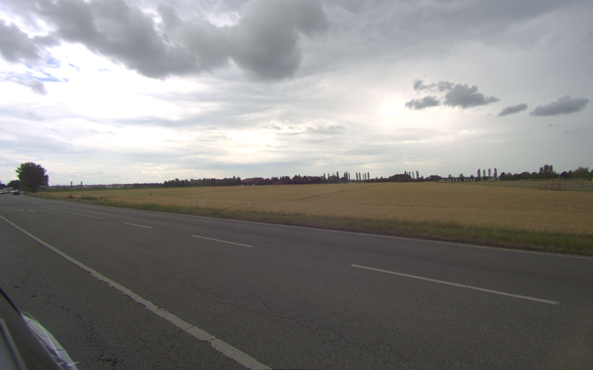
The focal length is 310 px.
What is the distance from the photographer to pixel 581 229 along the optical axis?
980cm

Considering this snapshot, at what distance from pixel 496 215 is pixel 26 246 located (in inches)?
684

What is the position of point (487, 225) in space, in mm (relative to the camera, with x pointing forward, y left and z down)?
(11224, -7137, 1477)

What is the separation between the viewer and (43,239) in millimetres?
9479

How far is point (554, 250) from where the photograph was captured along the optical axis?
7.07 metres

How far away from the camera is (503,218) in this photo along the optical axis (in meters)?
13.0

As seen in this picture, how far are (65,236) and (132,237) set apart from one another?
2.39m

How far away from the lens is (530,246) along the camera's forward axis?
7.45 meters

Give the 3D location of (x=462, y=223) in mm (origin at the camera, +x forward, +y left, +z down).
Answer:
(11867, -6564, 1465)

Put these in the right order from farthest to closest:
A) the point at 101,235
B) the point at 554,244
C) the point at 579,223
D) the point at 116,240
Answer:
1. the point at 579,223
2. the point at 101,235
3. the point at 116,240
4. the point at 554,244

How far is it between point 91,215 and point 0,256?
505 inches

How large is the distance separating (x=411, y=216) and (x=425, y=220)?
42.4 inches

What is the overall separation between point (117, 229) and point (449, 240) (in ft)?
37.6

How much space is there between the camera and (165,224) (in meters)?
13.2

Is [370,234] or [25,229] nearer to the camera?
[370,234]

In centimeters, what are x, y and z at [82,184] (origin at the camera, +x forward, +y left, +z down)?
(4649, 3161, 13)

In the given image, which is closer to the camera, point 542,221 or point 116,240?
point 116,240

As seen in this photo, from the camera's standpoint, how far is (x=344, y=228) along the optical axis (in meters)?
11.0

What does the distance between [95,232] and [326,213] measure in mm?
10794

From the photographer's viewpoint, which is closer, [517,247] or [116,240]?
[517,247]

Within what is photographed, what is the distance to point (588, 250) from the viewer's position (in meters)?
6.89

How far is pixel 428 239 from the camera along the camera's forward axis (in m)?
8.86

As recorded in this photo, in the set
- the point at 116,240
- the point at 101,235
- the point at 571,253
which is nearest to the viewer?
the point at 571,253
